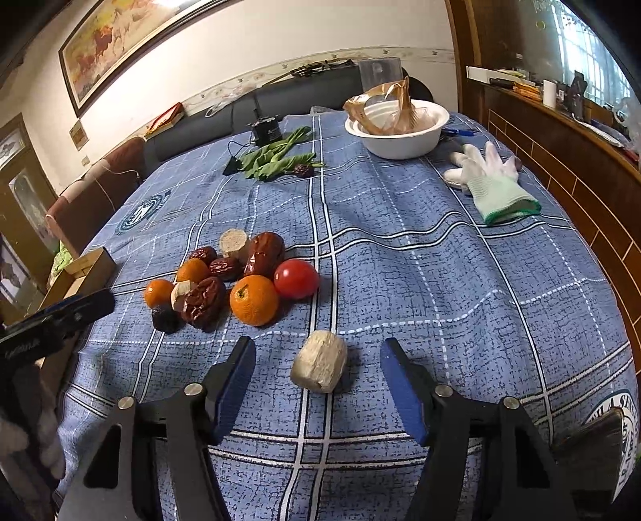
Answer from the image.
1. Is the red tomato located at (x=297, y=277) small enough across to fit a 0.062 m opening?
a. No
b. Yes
b
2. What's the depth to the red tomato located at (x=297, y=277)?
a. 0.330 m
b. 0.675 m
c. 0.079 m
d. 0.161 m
d
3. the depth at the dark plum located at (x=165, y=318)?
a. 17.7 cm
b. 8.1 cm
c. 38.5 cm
a
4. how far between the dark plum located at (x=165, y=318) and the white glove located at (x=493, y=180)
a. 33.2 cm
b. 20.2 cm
a
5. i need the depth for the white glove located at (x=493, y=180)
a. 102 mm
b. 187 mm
b
